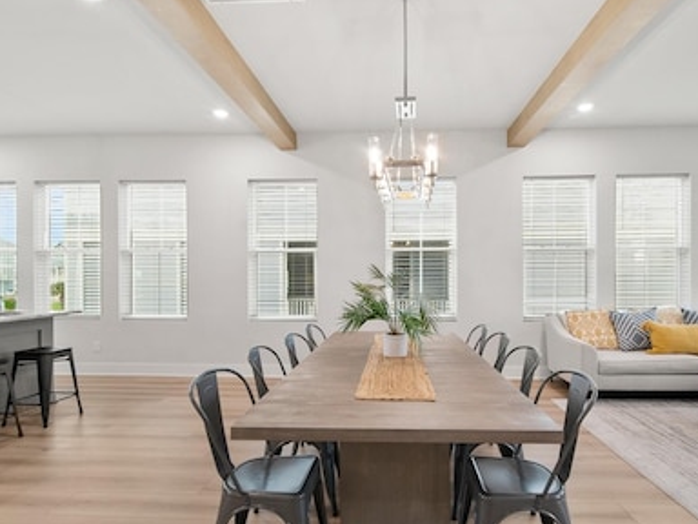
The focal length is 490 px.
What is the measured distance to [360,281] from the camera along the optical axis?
5.70 metres

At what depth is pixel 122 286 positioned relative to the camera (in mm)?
6141

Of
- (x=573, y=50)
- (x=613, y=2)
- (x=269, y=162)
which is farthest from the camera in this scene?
(x=269, y=162)

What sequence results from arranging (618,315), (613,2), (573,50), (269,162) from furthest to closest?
(269,162) > (618,315) > (573,50) > (613,2)

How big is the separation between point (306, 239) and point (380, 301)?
3.24m

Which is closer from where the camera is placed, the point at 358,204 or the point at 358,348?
the point at 358,348

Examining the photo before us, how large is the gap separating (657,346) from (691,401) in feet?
1.91

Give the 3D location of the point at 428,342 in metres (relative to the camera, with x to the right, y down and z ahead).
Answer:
(0.58, 0.58, 3.43)

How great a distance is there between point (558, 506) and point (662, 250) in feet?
16.1

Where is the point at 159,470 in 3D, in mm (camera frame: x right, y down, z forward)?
(-1163, 1300, 3098)

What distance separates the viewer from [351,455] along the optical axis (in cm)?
213

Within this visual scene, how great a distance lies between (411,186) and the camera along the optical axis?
3852 millimetres

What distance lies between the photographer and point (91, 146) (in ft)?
20.3

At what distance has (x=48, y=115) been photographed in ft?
18.2

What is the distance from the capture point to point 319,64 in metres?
3.99

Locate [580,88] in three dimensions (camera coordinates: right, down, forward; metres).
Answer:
(1.86, -1.38, 3.78)

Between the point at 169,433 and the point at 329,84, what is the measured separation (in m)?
3.18

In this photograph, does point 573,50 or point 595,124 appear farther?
point 595,124

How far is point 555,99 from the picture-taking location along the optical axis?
13.3ft

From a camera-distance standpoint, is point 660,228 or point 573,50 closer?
point 573,50

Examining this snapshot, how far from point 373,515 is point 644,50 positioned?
376 centimetres

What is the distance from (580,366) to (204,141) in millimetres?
4919

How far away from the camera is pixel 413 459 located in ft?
6.86
